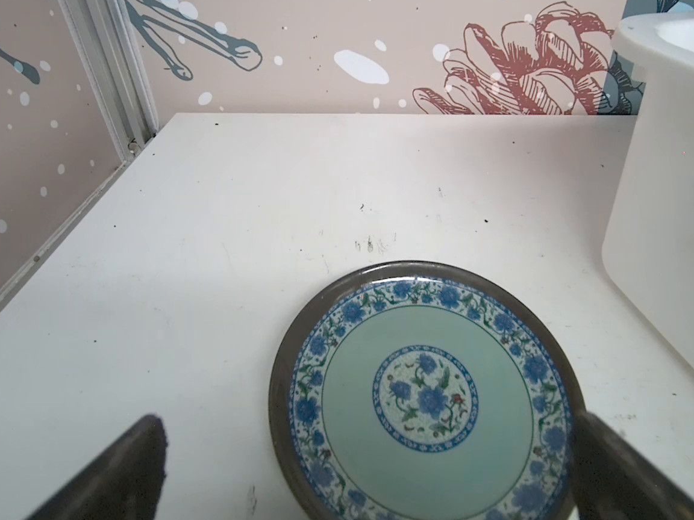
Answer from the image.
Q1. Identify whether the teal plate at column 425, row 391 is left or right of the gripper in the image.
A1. Right.

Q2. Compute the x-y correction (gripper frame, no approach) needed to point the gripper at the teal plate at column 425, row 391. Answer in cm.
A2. 3.3 cm to the right, then 9.0 cm down.

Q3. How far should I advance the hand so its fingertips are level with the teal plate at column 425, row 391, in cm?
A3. Roughly 8.6 cm.

